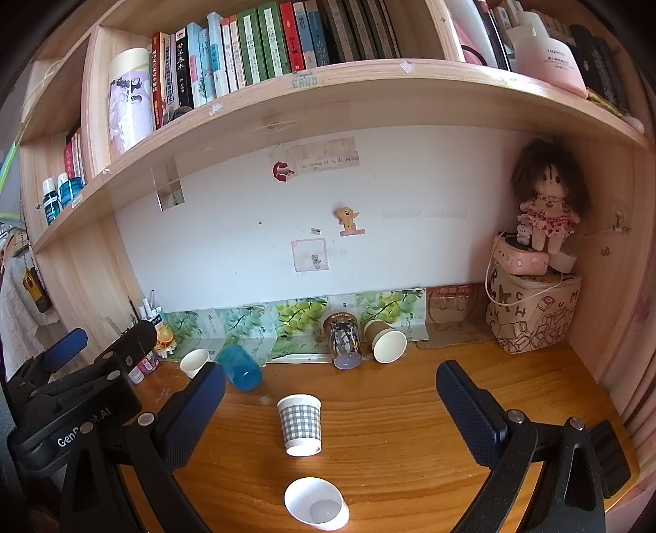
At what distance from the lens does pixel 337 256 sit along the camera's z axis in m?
0.529

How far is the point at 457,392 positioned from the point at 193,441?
0.106 m

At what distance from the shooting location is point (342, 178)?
1.482ft

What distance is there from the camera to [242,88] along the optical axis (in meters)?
0.139

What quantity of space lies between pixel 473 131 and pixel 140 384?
100.8cm

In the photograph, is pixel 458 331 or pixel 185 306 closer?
pixel 458 331

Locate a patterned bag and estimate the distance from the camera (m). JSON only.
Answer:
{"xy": [533, 311], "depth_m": 0.375}

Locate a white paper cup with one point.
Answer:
(195, 361)

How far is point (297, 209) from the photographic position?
0.488 meters

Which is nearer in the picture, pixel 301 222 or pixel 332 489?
pixel 332 489

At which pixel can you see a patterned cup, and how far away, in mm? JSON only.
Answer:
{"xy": [343, 340], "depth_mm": 495}

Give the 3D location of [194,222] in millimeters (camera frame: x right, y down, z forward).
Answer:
(-322, -156, 518)

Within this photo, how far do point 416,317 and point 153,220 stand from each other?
709mm

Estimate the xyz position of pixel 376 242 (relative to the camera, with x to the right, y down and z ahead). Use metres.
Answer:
(0.091, -0.096, 0.506)

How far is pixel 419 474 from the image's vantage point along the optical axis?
0.915 ft

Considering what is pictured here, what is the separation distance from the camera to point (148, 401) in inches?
18.28

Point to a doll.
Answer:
(545, 204)

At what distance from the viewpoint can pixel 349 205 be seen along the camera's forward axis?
475mm

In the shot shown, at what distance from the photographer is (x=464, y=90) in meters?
0.146

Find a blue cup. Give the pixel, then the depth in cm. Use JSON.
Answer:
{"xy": [241, 371], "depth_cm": 47.1}

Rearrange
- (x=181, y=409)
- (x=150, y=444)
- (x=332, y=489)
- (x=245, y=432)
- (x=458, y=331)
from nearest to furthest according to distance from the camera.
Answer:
(x=150, y=444) < (x=181, y=409) < (x=332, y=489) < (x=245, y=432) < (x=458, y=331)

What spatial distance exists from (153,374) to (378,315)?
25.35 inches

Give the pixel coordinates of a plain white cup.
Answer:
(315,509)
